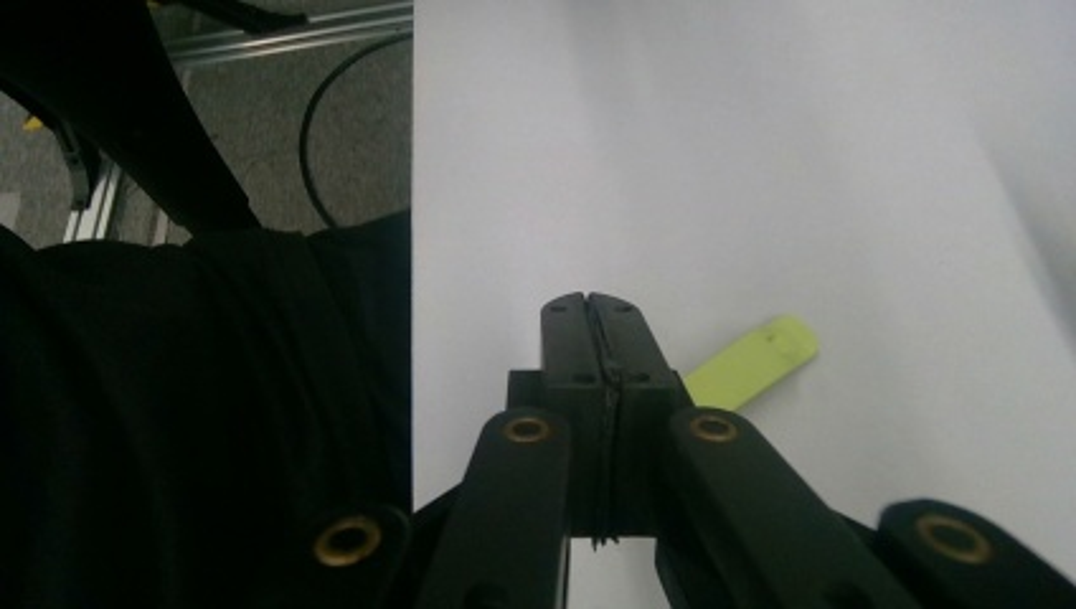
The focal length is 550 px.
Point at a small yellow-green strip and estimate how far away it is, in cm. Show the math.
Location: (754, 364)
Opposite edges: (736, 341), (768, 387)
Size in the image = sqrt((768 - 736)**2 + (387 - 341)**2) = 56 px
Real size ~ 1.3 cm
Depth = focal length * real size / size in the image = 550 * 1.3 / 56 = 12.8 cm
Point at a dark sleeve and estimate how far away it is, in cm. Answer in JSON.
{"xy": [191, 409], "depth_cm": 19.8}
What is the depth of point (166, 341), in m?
0.210
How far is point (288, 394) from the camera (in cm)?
22.6
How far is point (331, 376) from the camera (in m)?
0.236
